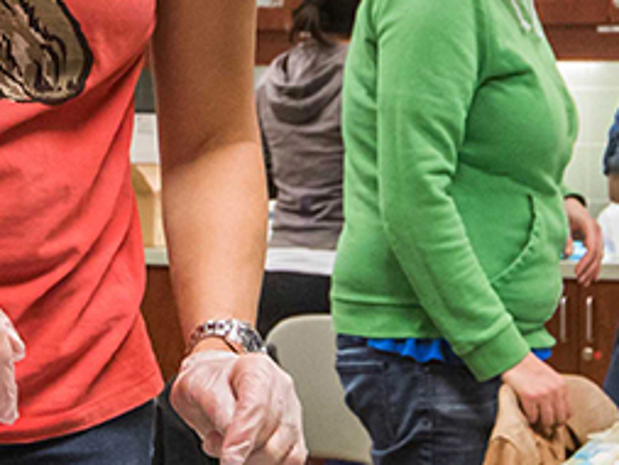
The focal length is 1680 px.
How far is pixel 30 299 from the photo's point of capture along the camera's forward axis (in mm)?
1173

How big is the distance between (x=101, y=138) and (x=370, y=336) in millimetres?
1078

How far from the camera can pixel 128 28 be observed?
122 cm

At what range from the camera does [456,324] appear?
2150mm

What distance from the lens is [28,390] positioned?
1.15m

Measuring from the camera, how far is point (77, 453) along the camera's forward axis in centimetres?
118

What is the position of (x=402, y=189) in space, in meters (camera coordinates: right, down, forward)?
(0.12, -0.05, 2.17)

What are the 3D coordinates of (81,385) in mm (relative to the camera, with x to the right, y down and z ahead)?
(-159, 107, 1178)

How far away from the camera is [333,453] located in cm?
309

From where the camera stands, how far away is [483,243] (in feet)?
7.48

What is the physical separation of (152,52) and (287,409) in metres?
0.35

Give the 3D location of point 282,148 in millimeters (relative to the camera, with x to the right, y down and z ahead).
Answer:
(-61, -192, 3847)

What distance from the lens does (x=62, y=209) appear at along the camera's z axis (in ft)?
3.93

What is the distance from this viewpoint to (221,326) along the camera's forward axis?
1261 mm
